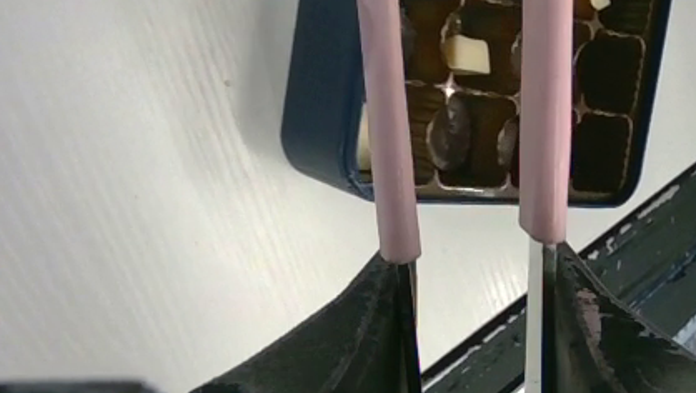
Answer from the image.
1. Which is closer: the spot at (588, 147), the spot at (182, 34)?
spot at (182, 34)
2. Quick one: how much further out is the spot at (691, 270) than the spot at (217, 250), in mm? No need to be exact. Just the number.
186
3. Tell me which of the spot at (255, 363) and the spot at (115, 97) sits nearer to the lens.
spot at (255, 363)
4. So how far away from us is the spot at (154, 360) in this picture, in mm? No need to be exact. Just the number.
321
